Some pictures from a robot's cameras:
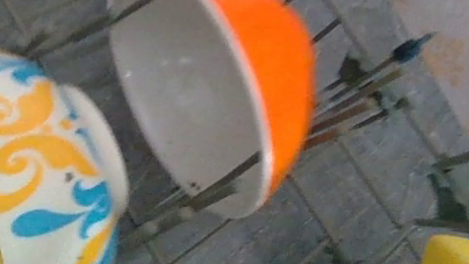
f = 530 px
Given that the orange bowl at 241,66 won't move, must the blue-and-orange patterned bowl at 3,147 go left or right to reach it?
right
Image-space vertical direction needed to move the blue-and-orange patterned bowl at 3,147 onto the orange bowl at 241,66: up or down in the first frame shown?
up
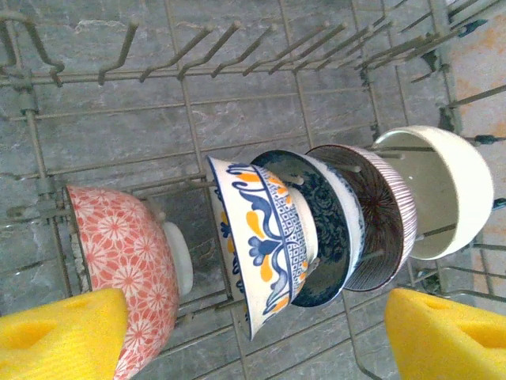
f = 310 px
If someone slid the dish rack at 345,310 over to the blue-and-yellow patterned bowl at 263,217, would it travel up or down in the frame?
up
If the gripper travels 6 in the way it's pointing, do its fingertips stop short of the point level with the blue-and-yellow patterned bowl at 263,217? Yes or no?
no
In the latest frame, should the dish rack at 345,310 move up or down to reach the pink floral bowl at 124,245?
up
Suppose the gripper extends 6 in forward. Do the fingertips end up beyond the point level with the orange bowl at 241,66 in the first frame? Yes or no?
yes
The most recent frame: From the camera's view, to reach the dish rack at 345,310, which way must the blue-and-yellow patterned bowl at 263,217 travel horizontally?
right
